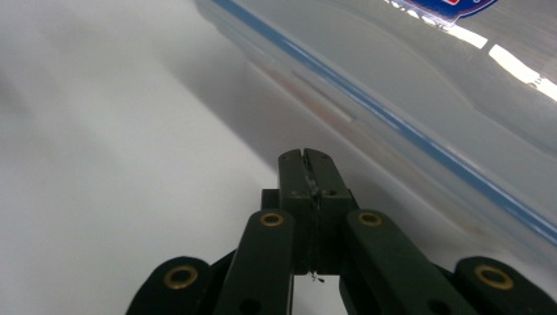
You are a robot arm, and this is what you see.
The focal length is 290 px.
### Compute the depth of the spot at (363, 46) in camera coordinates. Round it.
19 cm.

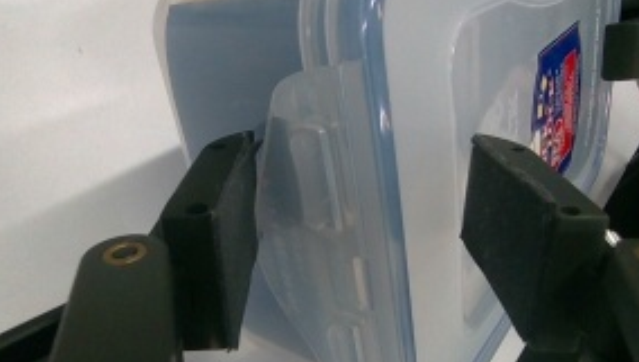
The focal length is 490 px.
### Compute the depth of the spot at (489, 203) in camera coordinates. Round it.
9 cm.

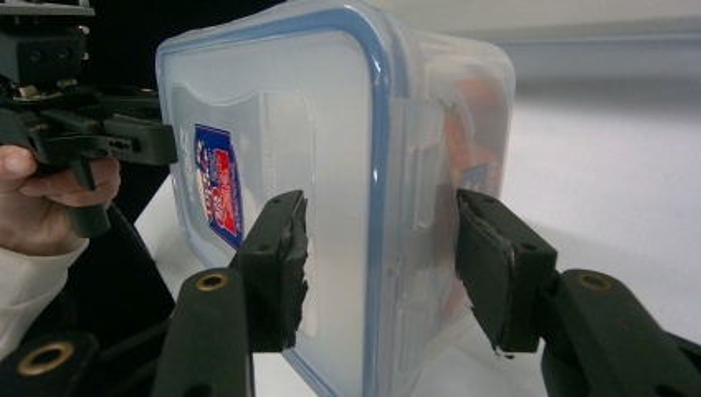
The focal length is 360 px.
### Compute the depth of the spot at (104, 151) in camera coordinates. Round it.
21 cm.

